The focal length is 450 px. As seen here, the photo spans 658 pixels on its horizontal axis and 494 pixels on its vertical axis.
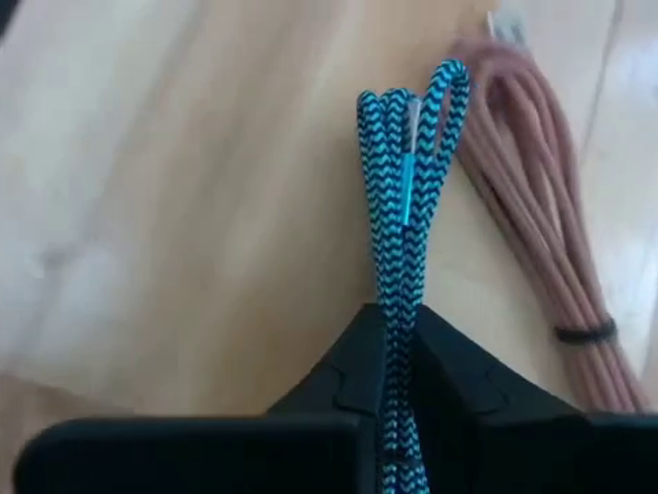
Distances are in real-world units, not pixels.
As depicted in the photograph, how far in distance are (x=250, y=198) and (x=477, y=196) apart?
65mm

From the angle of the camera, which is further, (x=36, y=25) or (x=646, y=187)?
(x=646, y=187)

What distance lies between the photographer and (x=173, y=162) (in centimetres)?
10.6

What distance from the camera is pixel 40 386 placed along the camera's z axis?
0.302 feet

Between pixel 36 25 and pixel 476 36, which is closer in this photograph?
pixel 36 25

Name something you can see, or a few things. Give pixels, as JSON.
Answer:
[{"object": "coiled teal-and-black braided USB cable", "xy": [405, 151]}]

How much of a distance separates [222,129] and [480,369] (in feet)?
0.263

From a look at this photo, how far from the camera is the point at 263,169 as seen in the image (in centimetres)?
11.1

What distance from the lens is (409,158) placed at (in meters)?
0.101

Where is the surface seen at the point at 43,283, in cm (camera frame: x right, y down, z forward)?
(-5.9, 0.8, 9.5)

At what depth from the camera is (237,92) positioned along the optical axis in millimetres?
112

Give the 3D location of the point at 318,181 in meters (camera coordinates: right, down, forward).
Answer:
(-0.002, -0.017, 0.115)

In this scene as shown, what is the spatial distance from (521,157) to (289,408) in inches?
4.13

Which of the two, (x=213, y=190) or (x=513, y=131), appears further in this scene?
(x=513, y=131)

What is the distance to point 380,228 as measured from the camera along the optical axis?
9.9 cm

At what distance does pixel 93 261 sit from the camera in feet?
0.322

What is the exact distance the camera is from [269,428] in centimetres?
3.5

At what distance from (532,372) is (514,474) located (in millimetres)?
87
